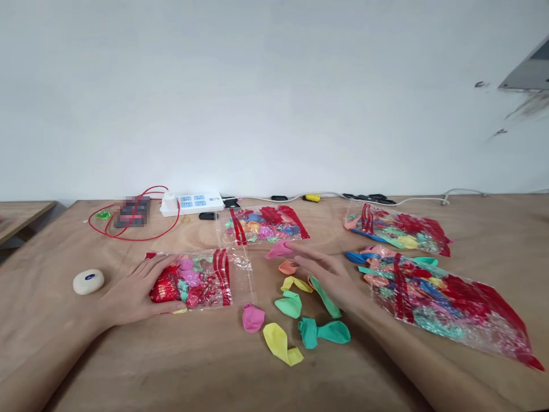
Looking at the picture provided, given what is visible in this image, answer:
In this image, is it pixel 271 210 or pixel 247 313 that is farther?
pixel 271 210

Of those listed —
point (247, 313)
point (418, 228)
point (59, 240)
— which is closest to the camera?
point (247, 313)

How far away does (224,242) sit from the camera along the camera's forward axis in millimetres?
442

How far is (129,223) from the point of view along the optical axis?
0.434 m

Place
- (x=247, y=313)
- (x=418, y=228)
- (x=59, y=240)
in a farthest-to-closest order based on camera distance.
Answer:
(x=418, y=228), (x=59, y=240), (x=247, y=313)

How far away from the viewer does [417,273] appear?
46.0 centimetres

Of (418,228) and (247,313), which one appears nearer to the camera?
(247,313)

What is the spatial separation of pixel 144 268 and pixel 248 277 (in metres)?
0.217

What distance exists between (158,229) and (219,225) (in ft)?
0.562

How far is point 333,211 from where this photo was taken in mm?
662

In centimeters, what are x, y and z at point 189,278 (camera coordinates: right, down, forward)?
(-16.1, 18.5, 32.2)

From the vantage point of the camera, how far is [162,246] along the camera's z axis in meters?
0.404

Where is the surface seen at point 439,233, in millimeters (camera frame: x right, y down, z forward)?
(420, 95, 590)

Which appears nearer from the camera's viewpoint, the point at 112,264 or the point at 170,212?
the point at 112,264

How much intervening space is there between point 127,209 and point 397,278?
2.420 feet

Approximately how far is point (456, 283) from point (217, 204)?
1.890 feet

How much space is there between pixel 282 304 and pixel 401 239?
0.400 metres

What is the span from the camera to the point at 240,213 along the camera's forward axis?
0.516 meters

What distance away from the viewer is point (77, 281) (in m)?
0.278

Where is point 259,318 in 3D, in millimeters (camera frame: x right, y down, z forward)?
(-28, 261, 320)

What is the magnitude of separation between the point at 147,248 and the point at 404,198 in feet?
2.955

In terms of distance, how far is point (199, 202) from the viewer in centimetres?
53.5

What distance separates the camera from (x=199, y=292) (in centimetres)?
30.7
